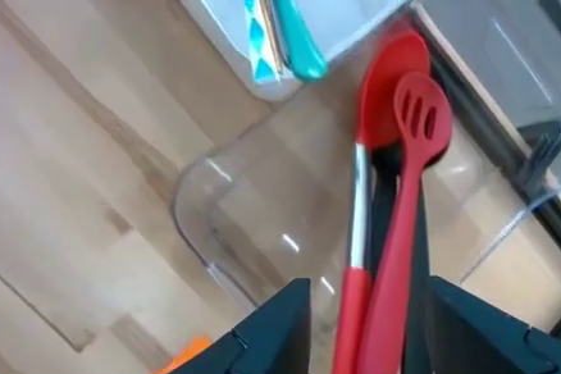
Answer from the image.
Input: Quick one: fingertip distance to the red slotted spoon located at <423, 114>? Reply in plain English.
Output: The Euclidean distance from the gripper fingertips to the red slotted spoon located at <423, 114> is 25.1 centimeters.
